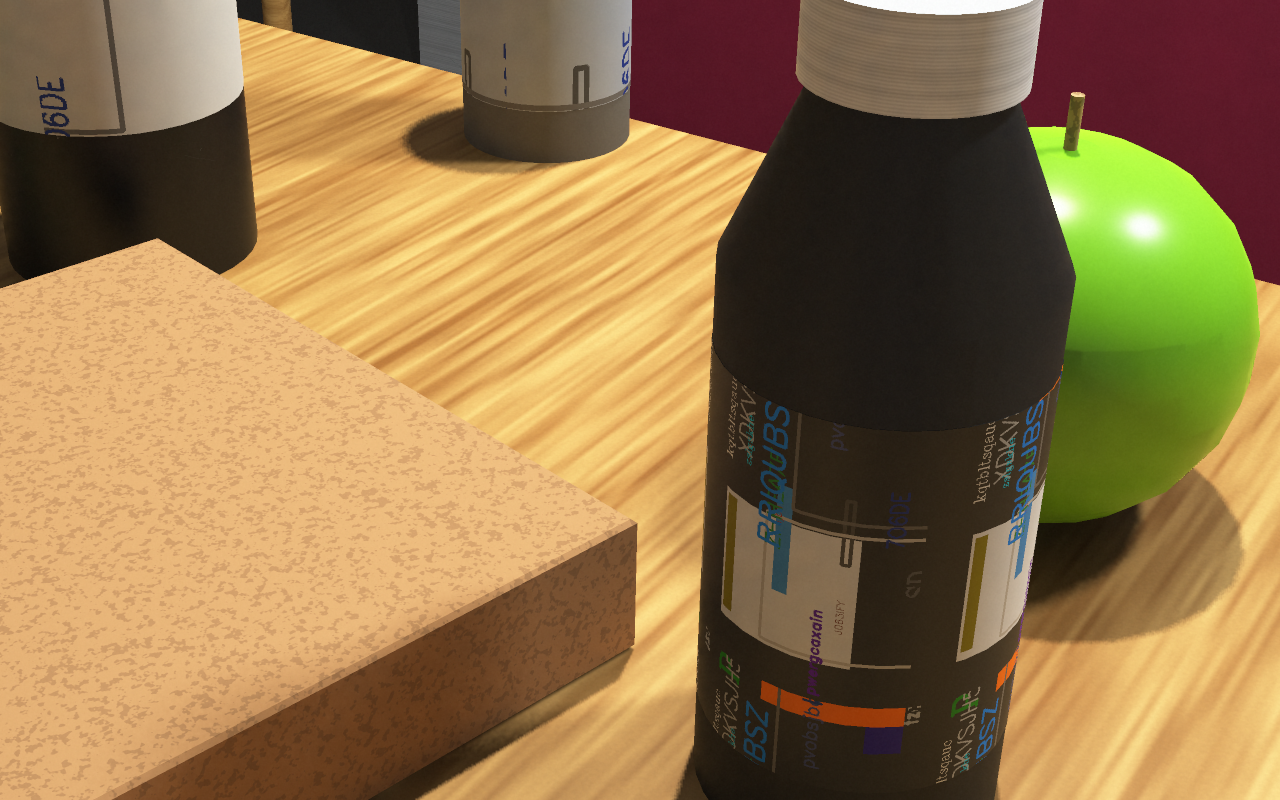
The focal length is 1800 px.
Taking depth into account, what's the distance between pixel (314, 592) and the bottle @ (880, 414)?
9.9 centimetres.
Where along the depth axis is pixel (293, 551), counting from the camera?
28.8 centimetres.
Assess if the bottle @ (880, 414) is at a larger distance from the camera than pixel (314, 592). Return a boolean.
False
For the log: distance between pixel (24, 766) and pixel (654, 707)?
10.2 centimetres.
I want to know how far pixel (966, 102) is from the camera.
21.7 centimetres.
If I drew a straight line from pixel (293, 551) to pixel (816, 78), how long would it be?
12.0 centimetres.
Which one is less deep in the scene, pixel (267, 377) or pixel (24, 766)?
Pixel (24, 766).
